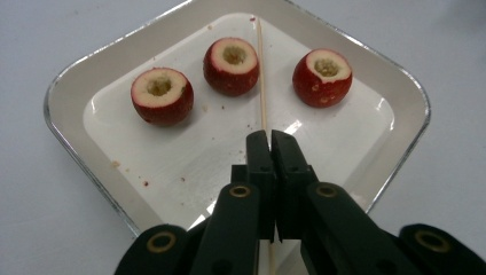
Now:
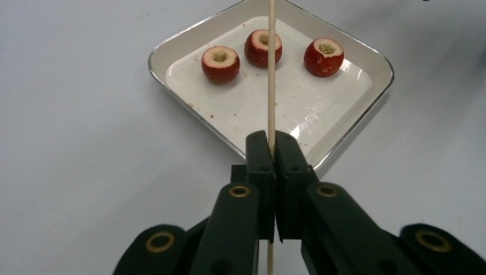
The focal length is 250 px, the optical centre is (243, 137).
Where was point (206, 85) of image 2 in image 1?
[143, 128]
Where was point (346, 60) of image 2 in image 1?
[357, 81]
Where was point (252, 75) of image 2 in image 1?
[215, 107]
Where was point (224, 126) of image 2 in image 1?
[163, 201]
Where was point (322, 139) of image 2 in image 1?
hidden
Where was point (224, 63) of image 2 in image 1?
[164, 98]
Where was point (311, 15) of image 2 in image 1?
[304, 12]
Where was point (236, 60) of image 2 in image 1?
[185, 90]
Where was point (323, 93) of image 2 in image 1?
[322, 135]
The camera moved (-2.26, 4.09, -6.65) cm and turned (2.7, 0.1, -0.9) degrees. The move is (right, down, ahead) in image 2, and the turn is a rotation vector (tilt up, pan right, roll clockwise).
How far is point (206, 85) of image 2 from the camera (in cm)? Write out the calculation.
In image 1: (143, 128)
Lens distortion: small
With the camera's turn undone = (143, 128) rotated by (-2.7, -0.1, 0.9) degrees = (143, 138)
Disparity in x = 143 - 206 = -63 px
Pixels from centre = 143 - 243 = -100 px
Depth = (focal length * move right - pixels from centre * move ahead) / disparity = (250 * (-2.26) - (-100) * (-6.65)) / (-63) = (-565 - 665) / (-63) = -1230 / (-63) = 19.5 cm
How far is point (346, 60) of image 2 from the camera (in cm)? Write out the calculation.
In image 1: (357, 81)
Lens distortion: small
With the camera's turn undone = (357, 81) rotated by (-2.7, -0.1, 0.9) degrees = (356, 95)
Disparity in y = 95 - 60 = 35 px
Pixels from centre = 95 - 137 = -42 px
Depth = (focal length * move down - pixels from centre * move ahead) / disparity = (250 * 4.09 - (-42) * (-6.65)) / 35 = (1022.5 - 279.3) / 35 = 743.2 / 35 = 21.2 cm
